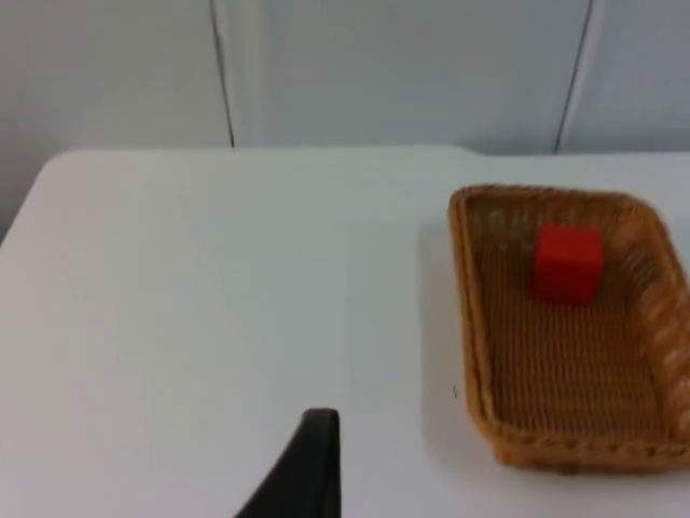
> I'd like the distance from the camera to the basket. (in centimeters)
~53.7 cm
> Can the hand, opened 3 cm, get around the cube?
no
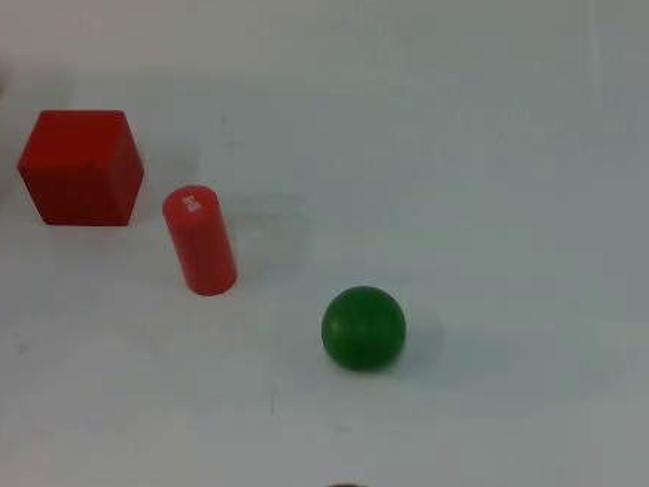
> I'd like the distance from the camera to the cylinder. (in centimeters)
~47.5 cm
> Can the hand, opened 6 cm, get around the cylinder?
yes
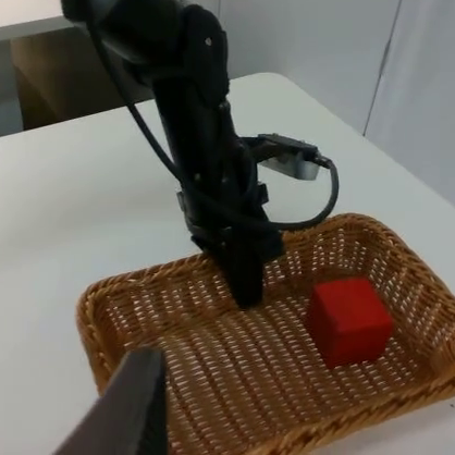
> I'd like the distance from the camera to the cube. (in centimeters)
~57.9 cm
